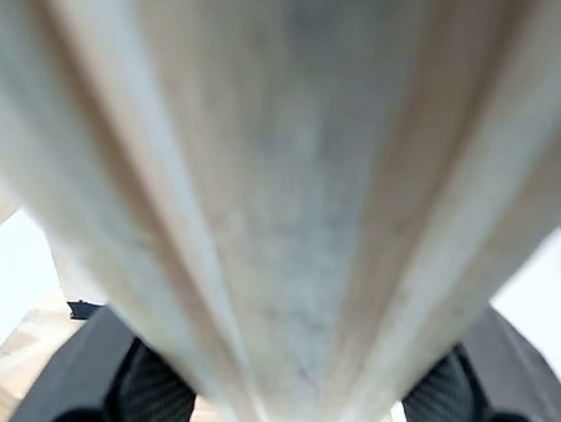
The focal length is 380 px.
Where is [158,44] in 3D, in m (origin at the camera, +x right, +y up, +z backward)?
(-0.012, 0.017, -0.038)

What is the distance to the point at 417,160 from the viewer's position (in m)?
0.042

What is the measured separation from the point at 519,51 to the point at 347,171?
0.067ft

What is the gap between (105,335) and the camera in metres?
0.063

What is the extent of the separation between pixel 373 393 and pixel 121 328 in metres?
0.046

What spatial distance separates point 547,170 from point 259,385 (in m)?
0.057

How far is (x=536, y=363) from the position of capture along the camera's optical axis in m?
0.057

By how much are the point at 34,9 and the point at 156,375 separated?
0.181 feet

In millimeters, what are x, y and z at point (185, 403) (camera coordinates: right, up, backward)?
(-19, -39, -77)

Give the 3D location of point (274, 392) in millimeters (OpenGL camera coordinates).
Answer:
(-1, -33, -70)

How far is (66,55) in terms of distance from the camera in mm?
39

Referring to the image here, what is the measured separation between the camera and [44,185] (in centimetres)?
4.7

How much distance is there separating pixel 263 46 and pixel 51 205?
0.033 metres

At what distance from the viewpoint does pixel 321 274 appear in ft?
0.172

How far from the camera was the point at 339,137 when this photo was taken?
4.1cm

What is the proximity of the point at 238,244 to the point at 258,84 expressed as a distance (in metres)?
0.022

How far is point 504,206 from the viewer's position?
0.046 metres

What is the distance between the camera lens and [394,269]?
0.052m
